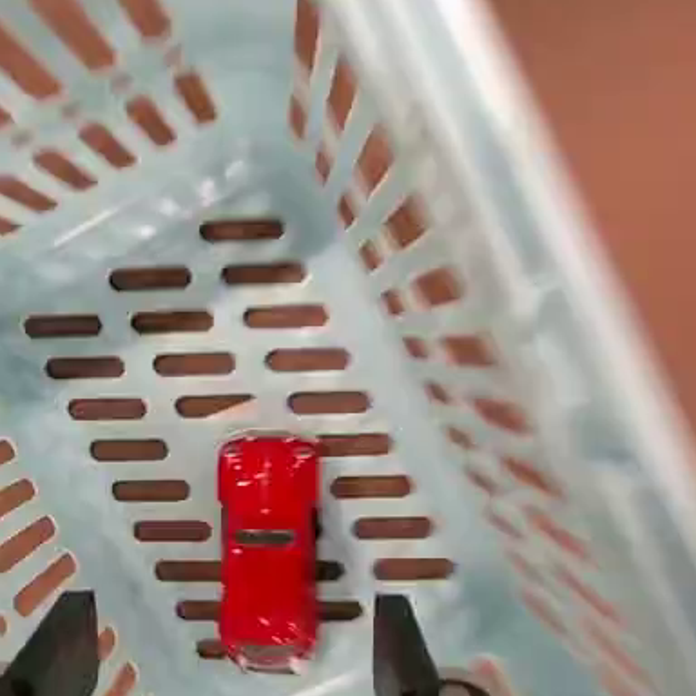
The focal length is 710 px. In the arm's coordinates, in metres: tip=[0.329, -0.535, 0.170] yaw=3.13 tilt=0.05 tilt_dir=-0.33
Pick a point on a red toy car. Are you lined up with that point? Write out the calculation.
Red toy car: at (269, 470)
Spot straight below the gripper: (279, 473)
Offset right in the picture ≈ -0.004 m
Offset up in the picture ≈ 0.001 m
Picture right, in the arm's axes = (cos(yaw), sin(yaw)) = (cos(3.13), sin(3.13)) = (-1.000, 0.012)
Picture up, in the arm's axes = (-sin(yaw), cos(yaw)) = (-0.012, -1.000)
Move = offset right × picture right + offset up × picture up = -0.004 × (-1.000, 0.012) + 0.001 × (-0.012, -1.000) = (0.004, -0.001) m
Target = tip + move = (0.329, -0.535) + (0.004, -0.001) = (0.333, -0.536) m
Length of the move = √(0.004² + (-0.001)²) = 0.004 m
Lined up (within 0.02 m)? 0.004 < 0.02, so yes
